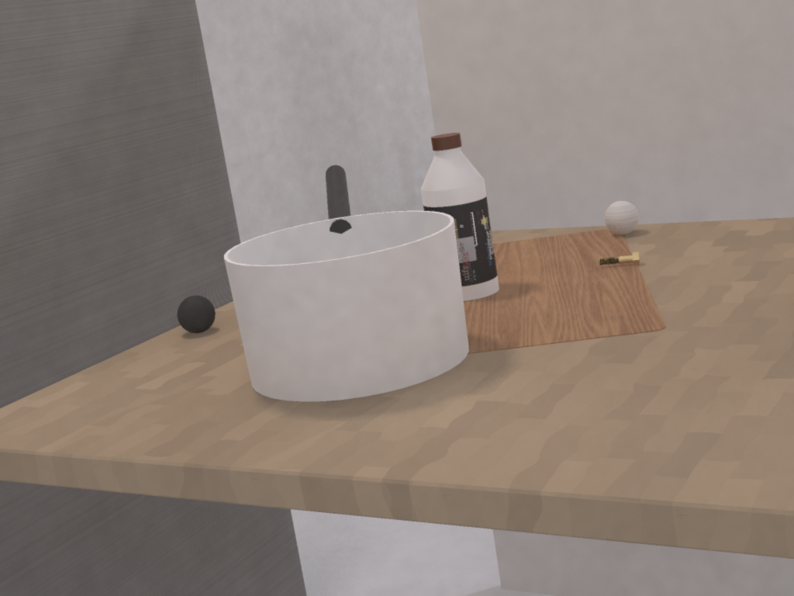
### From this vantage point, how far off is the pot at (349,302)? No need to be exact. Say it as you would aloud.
Ninety-four centimetres.

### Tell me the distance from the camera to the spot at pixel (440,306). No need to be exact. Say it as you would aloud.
Ninety-eight centimetres.

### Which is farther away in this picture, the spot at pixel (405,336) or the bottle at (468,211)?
The bottle at (468,211).

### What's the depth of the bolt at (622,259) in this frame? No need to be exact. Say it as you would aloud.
One hundred twenty-five centimetres.

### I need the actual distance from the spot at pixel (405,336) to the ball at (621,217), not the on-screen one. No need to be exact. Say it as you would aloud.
Fifty-one centimetres.

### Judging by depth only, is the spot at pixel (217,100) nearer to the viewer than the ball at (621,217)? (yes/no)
No.

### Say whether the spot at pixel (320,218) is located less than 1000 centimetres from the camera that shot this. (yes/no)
Yes.

